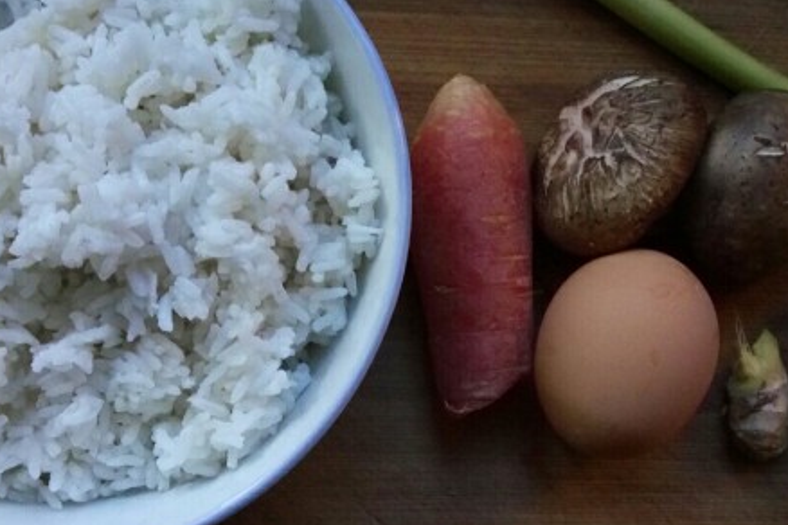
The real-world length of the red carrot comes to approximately 8.0cm.
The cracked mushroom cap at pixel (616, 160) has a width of 3.4cm.
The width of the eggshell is 4.2cm.
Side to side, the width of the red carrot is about 2.9cm.
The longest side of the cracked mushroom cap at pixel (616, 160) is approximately 4.9cm.
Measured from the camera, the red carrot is 39.9cm away.
